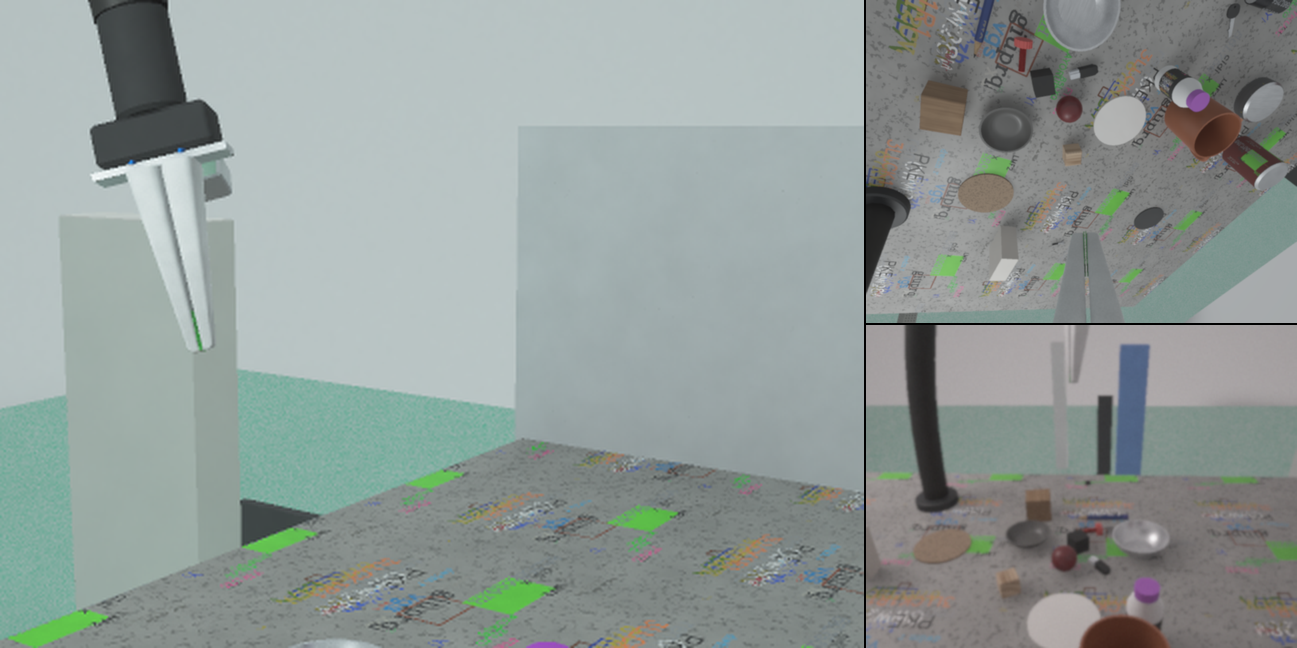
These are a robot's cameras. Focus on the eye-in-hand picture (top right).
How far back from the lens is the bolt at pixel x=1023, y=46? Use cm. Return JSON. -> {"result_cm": 33.4}
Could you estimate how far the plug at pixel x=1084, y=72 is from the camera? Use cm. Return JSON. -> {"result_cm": 38.8}
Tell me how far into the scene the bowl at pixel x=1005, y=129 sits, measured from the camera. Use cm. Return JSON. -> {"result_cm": 42.2}
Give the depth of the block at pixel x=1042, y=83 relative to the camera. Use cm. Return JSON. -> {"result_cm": 36.4}
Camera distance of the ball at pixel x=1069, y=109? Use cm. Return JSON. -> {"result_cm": 38.9}
